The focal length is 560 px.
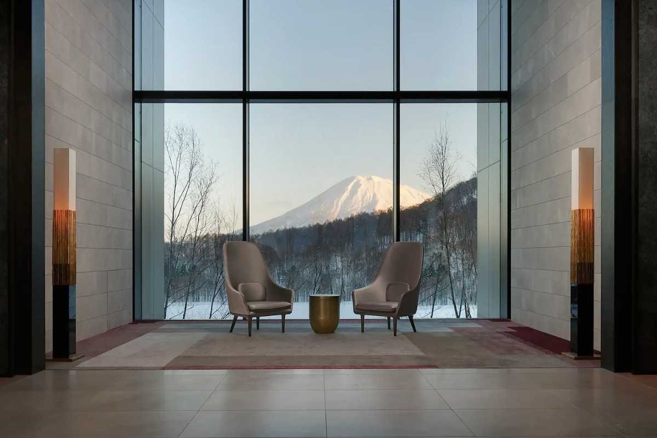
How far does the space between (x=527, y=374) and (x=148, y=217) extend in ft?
16.4

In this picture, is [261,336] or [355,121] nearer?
[261,336]

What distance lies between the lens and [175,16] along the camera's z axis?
7.18 metres

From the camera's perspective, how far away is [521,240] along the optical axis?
6.75 m

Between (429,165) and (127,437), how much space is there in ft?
17.4

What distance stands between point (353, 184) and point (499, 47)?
260 centimetres

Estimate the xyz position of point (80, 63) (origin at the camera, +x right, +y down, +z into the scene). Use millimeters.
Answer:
(-2470, -1544, 5609)

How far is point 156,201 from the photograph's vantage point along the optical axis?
7.14 m

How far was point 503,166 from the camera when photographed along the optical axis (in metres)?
7.21

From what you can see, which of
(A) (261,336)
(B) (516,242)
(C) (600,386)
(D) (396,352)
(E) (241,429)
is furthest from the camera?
(B) (516,242)

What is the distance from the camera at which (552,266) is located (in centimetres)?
581

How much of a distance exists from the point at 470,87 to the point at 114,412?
5823mm

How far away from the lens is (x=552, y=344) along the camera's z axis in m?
5.15

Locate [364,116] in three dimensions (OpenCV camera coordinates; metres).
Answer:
(0.46, -1.31, 7.20)

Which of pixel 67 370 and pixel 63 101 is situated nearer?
pixel 67 370

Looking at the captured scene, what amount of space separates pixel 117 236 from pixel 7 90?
9.47ft

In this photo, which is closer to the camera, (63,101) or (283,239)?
(63,101)

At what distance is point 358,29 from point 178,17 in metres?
2.30

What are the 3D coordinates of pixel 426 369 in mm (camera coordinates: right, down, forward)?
(708, 1089, 4086)

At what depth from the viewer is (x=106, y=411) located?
3.02 meters

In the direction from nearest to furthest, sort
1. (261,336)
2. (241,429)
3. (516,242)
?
(241,429) < (261,336) < (516,242)

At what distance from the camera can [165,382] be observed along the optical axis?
3.68 m

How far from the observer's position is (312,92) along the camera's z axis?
709 cm
